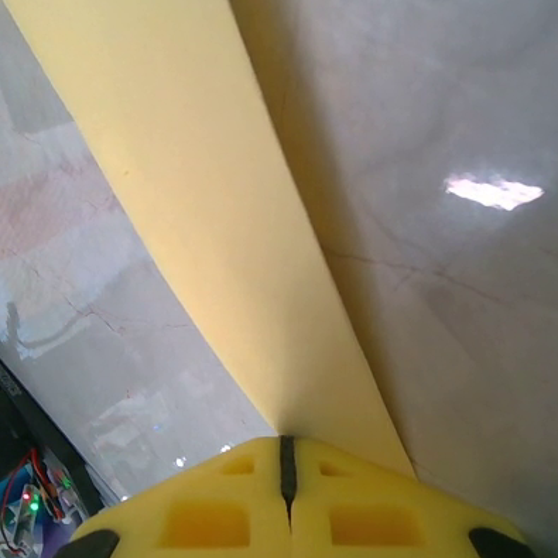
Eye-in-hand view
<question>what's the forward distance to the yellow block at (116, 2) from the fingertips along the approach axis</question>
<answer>Roughly 13 mm ahead of the tips.</answer>
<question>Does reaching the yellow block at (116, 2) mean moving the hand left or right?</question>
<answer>Left, judging by the image.</answer>
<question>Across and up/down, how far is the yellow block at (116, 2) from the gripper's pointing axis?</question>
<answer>The gripper should go 24 mm left and 71 mm up.</answer>
